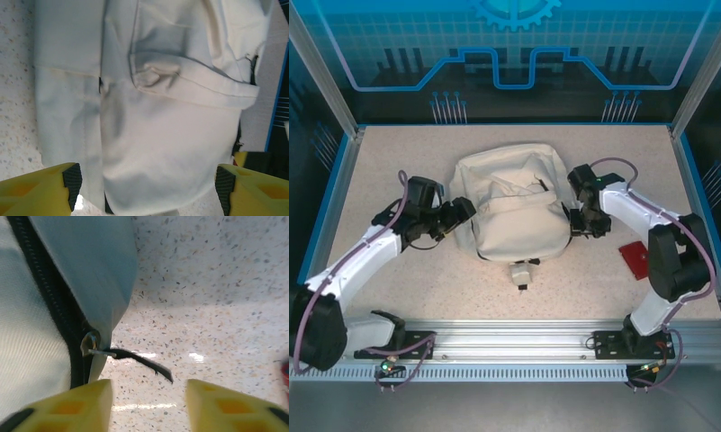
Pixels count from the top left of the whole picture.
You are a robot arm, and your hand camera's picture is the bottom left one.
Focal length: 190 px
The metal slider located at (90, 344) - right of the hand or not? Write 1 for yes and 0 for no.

0

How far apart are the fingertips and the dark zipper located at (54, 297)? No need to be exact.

0.06 metres in a straight line.

